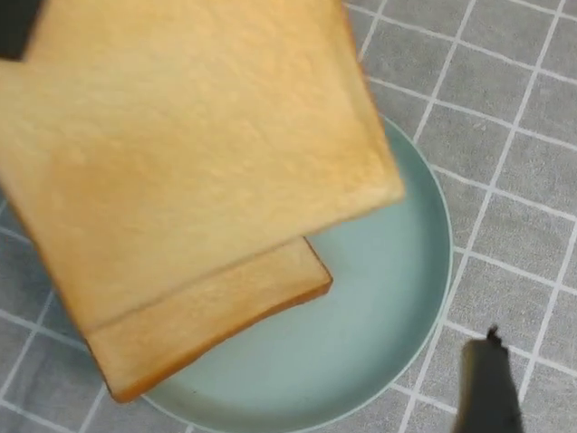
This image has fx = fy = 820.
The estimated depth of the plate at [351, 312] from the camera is 41.9 centimetres.
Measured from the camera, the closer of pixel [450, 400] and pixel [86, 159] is pixel [86, 159].
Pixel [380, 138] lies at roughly 26.1 centimetres from the camera.
